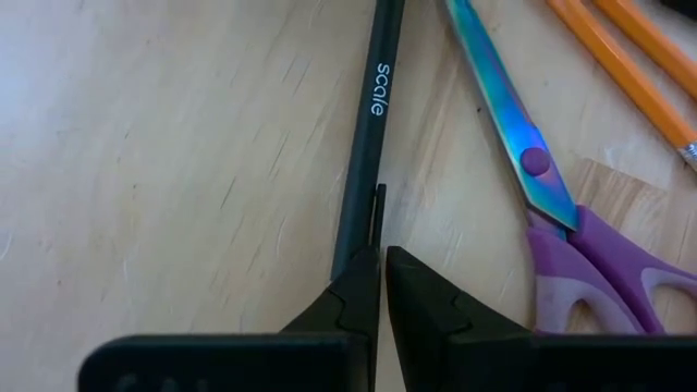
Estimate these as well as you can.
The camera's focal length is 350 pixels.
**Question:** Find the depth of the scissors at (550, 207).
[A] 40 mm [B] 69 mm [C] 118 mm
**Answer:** [C] 118 mm

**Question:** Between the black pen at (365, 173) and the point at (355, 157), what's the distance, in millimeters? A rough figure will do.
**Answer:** 6 mm

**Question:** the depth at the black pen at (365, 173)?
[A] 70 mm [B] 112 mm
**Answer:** [B] 112 mm

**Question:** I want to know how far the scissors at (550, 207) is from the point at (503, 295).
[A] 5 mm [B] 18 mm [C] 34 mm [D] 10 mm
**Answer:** [C] 34 mm

